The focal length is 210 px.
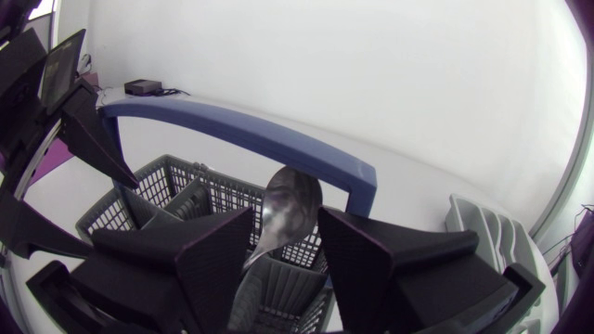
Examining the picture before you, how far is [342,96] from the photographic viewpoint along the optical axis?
24.48 inches

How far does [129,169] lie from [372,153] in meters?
0.586

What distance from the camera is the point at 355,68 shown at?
569mm

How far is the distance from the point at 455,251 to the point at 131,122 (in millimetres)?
786

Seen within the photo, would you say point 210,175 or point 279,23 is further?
point 279,23

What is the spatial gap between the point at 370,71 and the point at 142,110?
1.981ft

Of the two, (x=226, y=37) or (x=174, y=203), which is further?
(x=226, y=37)

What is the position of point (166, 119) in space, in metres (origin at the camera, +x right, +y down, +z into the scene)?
(-0.064, -0.020, 0.097)

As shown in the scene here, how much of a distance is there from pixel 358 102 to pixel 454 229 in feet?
1.483

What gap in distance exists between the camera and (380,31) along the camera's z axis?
48.8 centimetres

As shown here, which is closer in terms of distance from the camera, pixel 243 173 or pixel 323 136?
pixel 243 173

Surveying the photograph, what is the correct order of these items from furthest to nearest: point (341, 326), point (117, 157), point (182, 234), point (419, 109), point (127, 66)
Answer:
point (127, 66), point (419, 109), point (341, 326), point (117, 157), point (182, 234)

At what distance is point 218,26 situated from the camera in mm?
674

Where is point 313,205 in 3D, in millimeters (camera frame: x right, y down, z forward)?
(18, 36, 150)

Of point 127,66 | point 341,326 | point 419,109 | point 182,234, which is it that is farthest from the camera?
point 127,66

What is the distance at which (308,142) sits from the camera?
9.8cm

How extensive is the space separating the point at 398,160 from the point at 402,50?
1.076ft

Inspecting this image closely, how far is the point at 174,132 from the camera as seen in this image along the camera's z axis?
53.9 cm

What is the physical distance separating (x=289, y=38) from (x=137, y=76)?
1.017m

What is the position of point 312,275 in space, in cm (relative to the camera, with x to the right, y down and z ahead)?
(1.7, 8.5, 13.3)

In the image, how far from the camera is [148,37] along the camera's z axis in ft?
2.740

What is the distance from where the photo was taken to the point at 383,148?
0.628 meters

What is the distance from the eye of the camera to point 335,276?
0.090 m
